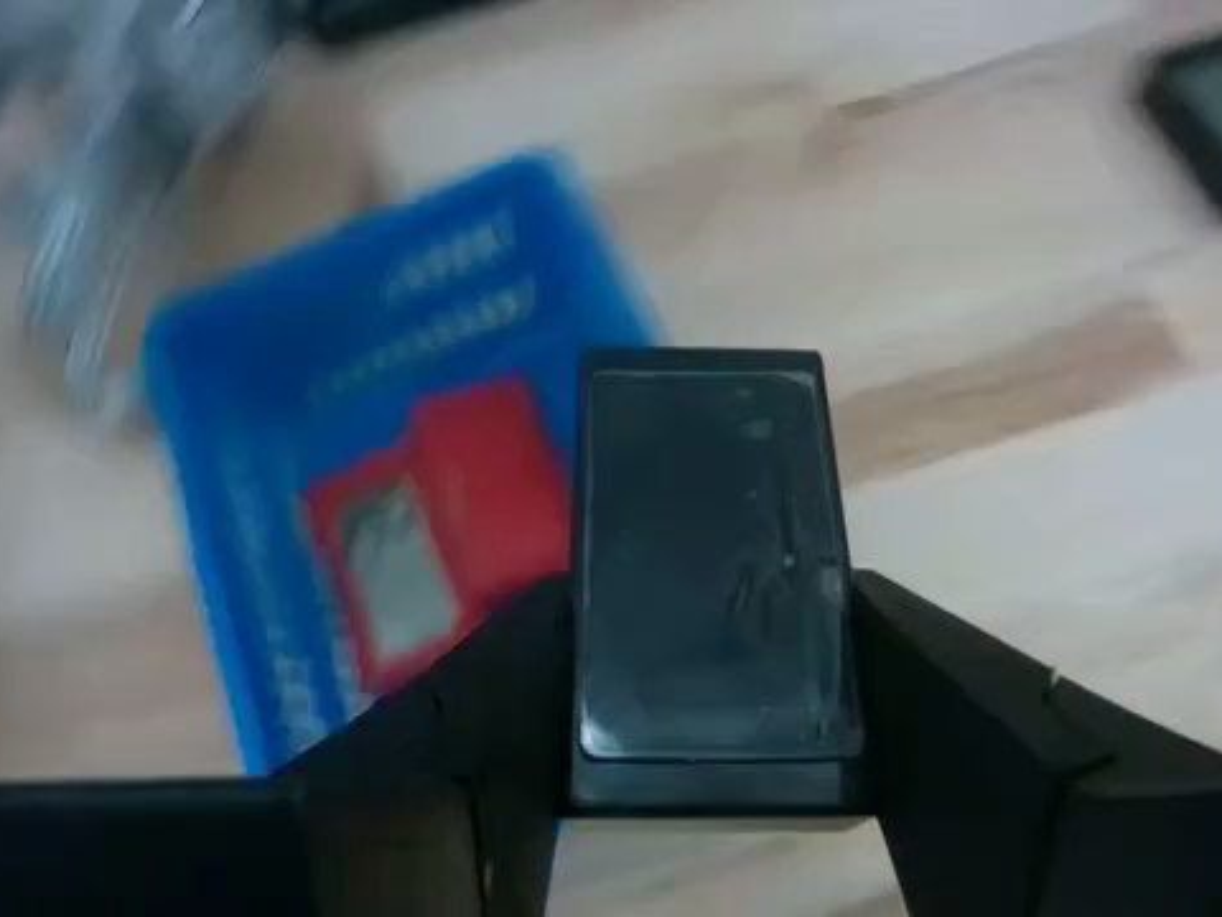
Which horizontal direction does the black block at 709,561 take toward the blue bin at 268,485 in this image, right or left? -> left
With respect to the black block at 709,561, where is the blue bin at 268,485 in depth from the camera: closer or farther? -> farther
Does the black block at 709,561 span less than 2 cm in width? Write 1 for yes and 0 for no. -> 0
